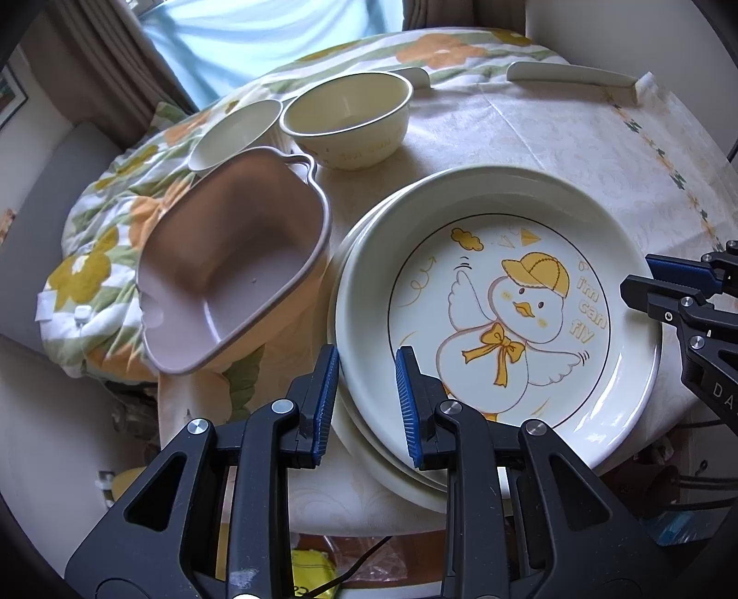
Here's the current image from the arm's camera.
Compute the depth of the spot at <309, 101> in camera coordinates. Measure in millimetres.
221mm
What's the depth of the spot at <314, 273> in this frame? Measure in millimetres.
134mm
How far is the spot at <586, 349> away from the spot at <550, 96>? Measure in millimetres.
308mm
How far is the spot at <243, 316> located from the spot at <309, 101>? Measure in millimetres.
200mm
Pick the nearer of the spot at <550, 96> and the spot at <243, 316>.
The spot at <243, 316>
